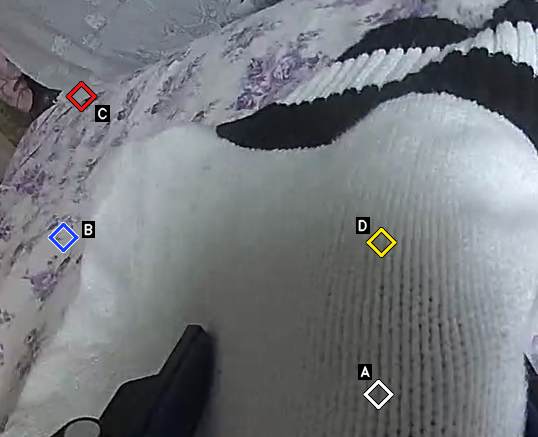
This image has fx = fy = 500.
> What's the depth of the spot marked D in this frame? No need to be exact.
about 9 centimetres
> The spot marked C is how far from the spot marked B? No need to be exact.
about 60 centimetres
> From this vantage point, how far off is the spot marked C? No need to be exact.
about 92 centimetres
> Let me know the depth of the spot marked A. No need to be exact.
about 8 centimetres
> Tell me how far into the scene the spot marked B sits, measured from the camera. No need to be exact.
about 41 centimetres
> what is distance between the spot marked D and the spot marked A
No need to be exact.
about 3 centimetres
